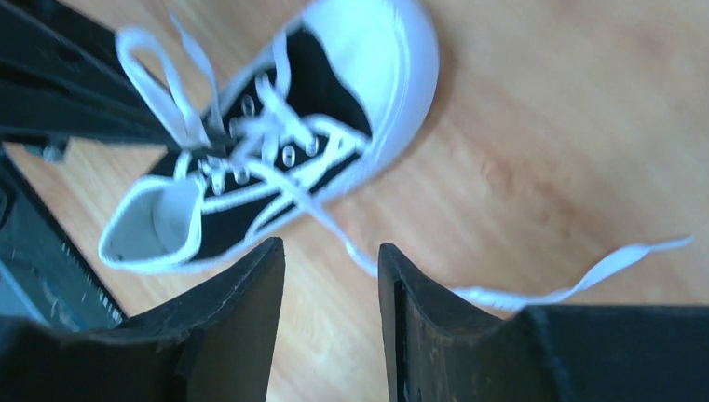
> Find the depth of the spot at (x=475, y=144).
23.1 cm, roughly.
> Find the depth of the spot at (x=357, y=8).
20.0 cm, roughly.
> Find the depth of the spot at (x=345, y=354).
30.3 cm, roughly.
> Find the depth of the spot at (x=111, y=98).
17.3 cm, roughly.
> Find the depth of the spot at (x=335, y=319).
29.9 cm, roughly.
